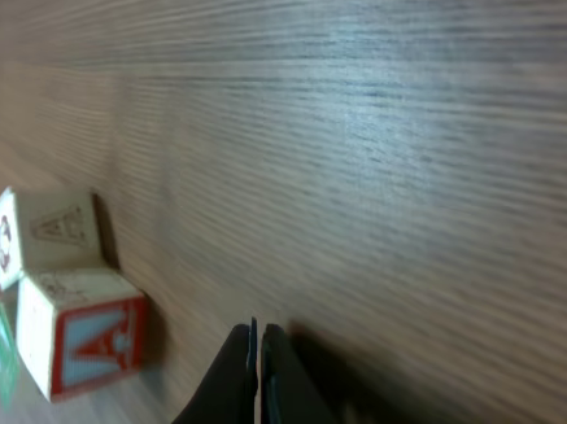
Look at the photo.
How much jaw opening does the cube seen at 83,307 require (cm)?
Probably around 4.1 cm.

